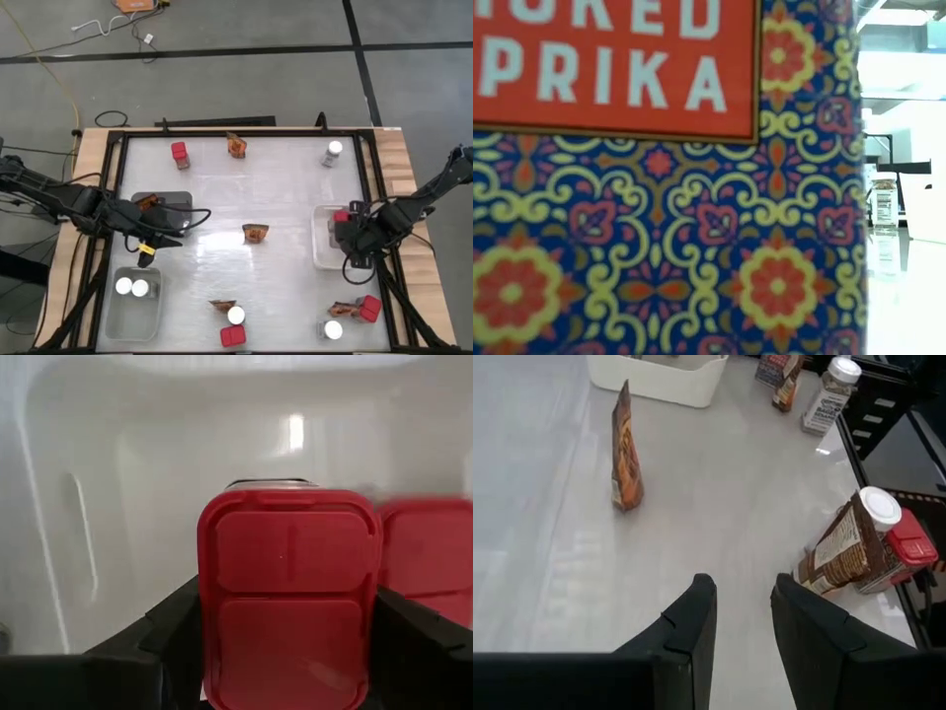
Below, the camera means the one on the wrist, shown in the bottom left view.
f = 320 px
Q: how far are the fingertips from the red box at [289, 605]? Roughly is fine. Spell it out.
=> One inch.
